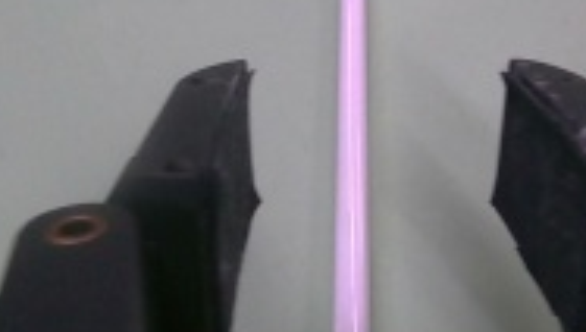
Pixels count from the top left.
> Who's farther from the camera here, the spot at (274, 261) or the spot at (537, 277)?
the spot at (274, 261)
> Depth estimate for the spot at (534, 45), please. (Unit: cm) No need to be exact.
roughly 14 centimeters
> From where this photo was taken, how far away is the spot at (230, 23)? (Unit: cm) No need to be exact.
roughly 17 centimeters
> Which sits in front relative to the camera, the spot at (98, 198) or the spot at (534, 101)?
the spot at (534, 101)
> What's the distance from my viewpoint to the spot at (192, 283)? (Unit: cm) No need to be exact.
roughly 8 centimeters
